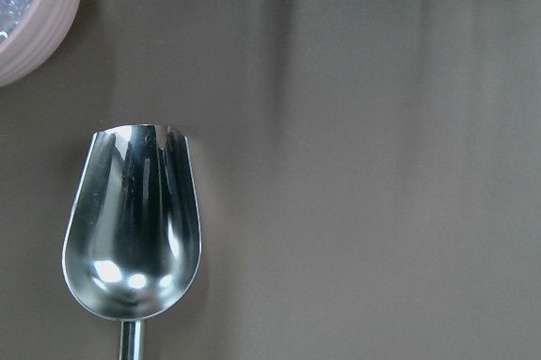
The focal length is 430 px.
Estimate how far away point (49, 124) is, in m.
0.34
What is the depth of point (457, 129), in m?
0.35
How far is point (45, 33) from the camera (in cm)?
27.1
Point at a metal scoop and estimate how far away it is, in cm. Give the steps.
Position in the image: (133, 230)
Edges: (62, 264), (181, 297)
Span in pixels = sqrt((181 - 62)^2 + (297 - 264)^2) = 123 px
Physical span ≈ 8.7 cm
Distance from the camera = focal length * physical span / span in pixels = 430 * 8.7 / 123 = 30.4 cm
